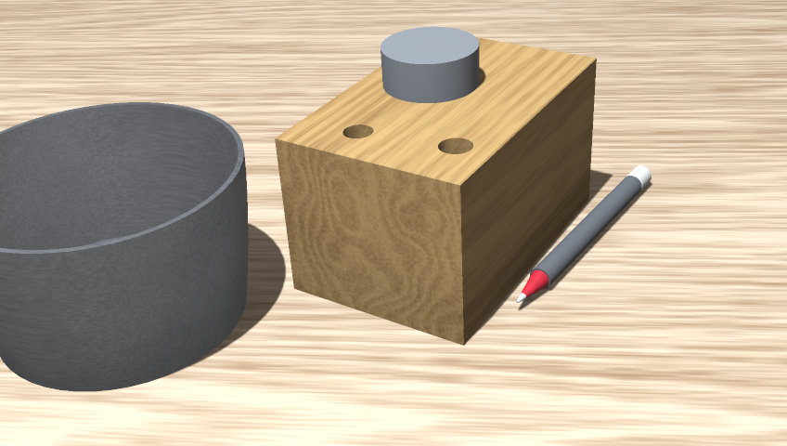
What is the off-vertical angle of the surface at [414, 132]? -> 90 degrees
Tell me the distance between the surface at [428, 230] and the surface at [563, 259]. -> 8 centimeters
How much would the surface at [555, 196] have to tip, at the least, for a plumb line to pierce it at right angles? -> 90 degrees
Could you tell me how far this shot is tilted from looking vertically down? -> 58 degrees
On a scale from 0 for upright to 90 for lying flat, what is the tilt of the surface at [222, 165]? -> 6 degrees
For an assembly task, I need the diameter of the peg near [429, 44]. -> 4 centimeters
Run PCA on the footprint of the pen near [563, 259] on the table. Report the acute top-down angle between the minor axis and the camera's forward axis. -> 54 degrees
